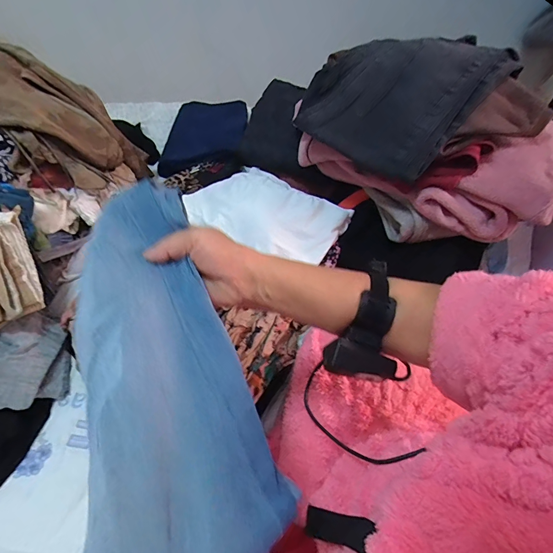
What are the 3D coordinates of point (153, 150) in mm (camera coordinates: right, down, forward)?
(-363, -372, 1055)

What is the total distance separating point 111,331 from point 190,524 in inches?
6.37

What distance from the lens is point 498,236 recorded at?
63.2 centimetres

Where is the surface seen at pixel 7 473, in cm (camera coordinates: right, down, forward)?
(-43.9, 32.2, 58.2)

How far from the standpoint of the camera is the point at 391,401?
1.632 ft

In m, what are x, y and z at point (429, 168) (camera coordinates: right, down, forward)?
(0.255, -0.179, 0.592)

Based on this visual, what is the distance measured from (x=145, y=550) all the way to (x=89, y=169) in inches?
27.33

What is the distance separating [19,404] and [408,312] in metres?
0.62

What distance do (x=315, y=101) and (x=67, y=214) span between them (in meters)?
0.55

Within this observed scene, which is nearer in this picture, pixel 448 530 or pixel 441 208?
pixel 448 530

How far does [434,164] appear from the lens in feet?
1.94

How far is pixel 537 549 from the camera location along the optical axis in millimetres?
191

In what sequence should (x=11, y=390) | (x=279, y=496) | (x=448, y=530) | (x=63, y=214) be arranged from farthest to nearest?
1. (x=63, y=214)
2. (x=11, y=390)
3. (x=279, y=496)
4. (x=448, y=530)

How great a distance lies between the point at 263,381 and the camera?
0.56 meters

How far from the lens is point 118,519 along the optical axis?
237 mm

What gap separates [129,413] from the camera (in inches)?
10.69

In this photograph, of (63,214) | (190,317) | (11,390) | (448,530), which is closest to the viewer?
(448,530)

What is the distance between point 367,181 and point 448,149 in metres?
0.15

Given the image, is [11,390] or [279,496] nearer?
[279,496]

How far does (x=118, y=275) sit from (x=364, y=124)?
47.6 centimetres

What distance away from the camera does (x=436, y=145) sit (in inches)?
22.94

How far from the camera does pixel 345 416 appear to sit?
505 millimetres

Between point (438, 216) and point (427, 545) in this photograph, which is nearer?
point (427, 545)
